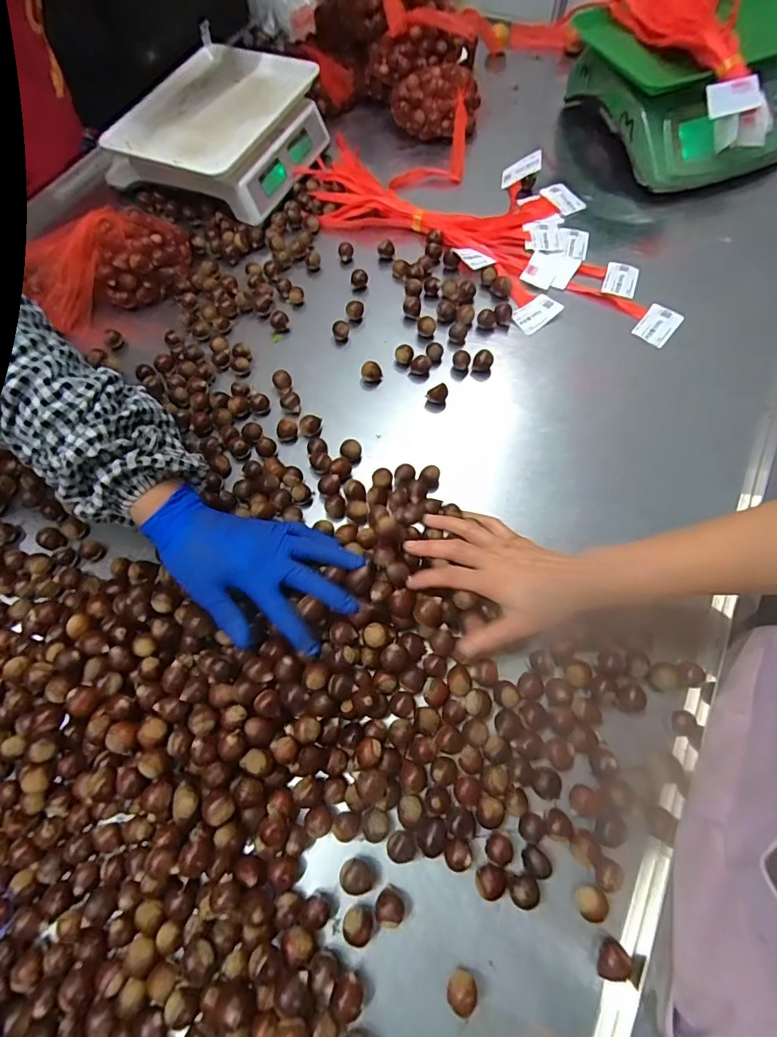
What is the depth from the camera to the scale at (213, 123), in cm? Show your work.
Edge pixels: (98, 139), (330, 139)
Real size across the view ~ 34.0 cm
Apparent size = 330 - 98 = 232 px
Focal length ~ 470 px
Distance from the camera = focal length * real size / apparent size = 470 * 34.0 / 232 = 68.9 cm
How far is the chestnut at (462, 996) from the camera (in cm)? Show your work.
Edge pixels: (462, 968), (462, 1019)
Real size across the view ~ 3.7 cm
Apparent size = 1019 - 968 = 51 px
Distance from the camera = focal length * real size / apparent size = 470 * 3.7 / 51 = 34.1 cm
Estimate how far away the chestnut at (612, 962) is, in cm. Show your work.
Edge pixels: (612, 937), (612, 982)
Real size across the view ~ 3.3 cm
Apparent size = 982 - 937 = 45 px
Distance from the camera = focal length * real size / apparent size = 470 * 3.3 / 45 = 34.5 cm
